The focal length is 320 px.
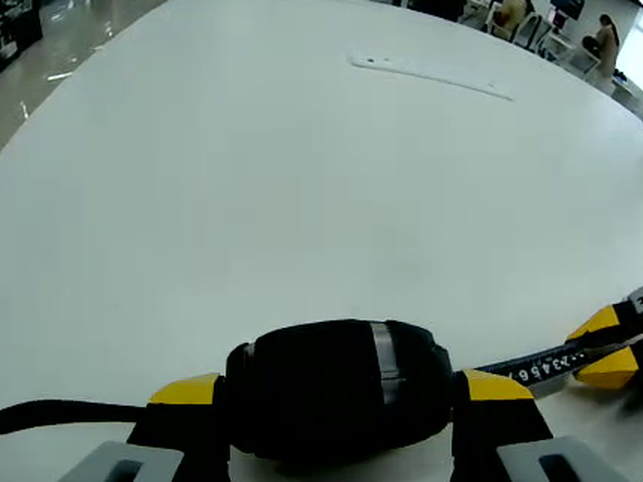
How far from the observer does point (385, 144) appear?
28.4 cm

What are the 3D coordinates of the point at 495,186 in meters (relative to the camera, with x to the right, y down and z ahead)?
(0.170, -0.052, 0.273)

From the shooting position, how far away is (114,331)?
5.92 inches

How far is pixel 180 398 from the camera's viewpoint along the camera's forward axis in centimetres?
8.4

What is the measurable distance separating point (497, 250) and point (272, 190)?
0.180 meters

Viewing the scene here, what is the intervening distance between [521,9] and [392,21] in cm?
301.2

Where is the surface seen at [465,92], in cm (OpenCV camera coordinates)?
(21.6, -22.7, 40.7)

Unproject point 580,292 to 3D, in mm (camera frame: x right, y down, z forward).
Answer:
(226, 50, 207)

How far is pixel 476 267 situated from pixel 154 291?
0.217m

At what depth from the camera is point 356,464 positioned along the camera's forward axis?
12.9cm

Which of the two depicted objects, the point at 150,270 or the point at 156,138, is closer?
the point at 150,270

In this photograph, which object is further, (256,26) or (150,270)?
(256,26)

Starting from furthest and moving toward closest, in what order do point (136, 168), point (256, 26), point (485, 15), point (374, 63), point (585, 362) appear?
point (485, 15) > point (256, 26) > point (374, 63) > point (136, 168) > point (585, 362)

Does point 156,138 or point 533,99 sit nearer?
point 156,138

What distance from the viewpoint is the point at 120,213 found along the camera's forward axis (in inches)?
7.77

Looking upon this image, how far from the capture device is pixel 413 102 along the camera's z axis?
34.8 centimetres

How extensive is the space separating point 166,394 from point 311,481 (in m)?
0.088

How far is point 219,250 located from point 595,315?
0.880 ft

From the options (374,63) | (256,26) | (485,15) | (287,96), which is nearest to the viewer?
(287,96)

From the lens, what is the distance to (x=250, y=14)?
0.511 m

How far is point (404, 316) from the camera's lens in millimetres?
183

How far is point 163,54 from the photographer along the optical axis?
1.181 feet

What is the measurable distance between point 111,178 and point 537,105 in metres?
0.666
